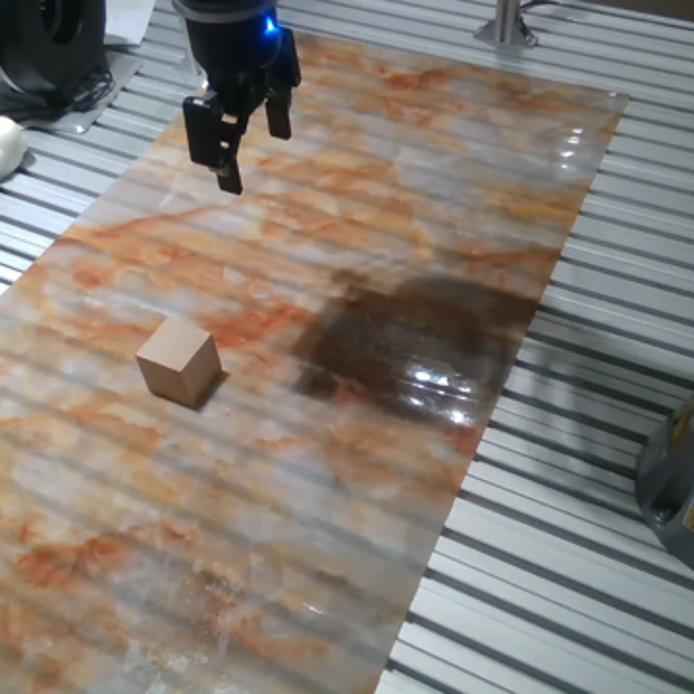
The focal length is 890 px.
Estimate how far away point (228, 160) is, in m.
0.770
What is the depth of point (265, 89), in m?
0.787
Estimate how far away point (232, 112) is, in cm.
76.2
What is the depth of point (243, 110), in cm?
75.6
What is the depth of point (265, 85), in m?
0.785
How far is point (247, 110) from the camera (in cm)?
76.1
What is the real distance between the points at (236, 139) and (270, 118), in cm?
9.3
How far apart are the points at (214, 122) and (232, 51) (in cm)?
5.8
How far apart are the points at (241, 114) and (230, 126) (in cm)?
1.5
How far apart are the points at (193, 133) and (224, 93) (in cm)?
4.2
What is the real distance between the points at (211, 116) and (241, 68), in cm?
4.7
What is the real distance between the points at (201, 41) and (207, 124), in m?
0.065
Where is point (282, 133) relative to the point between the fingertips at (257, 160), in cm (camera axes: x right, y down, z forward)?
2.1, -3.0, 2.1
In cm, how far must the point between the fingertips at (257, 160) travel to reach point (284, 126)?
4.5
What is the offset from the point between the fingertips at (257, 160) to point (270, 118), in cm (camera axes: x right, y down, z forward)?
1.1, -4.4, 1.4
